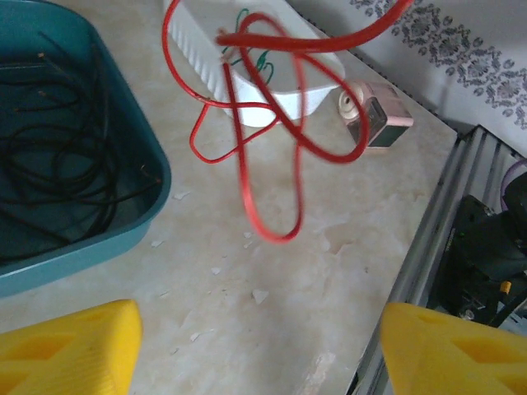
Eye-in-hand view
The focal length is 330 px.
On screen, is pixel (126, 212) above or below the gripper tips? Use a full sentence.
Pixel (126, 212) appears above the gripper tips in the shot.
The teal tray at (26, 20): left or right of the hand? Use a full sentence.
Relative to the end effector, the teal tray falls on the left.
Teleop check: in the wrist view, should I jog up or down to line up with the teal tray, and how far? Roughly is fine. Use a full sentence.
The up/down move of the end effector in its own frame that lines it up with the teal tray is 9 cm up.
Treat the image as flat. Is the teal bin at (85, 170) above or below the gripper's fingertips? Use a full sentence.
In the image, the teal bin at (85, 170) is above the gripper's fingertips.
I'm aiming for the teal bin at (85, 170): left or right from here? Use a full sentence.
Relative to my fingers, the teal bin is on my left.
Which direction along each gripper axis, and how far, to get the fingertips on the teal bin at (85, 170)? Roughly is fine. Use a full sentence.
It's 15 cm left, 3 cm down and 19 cm forward in the gripper's frame.
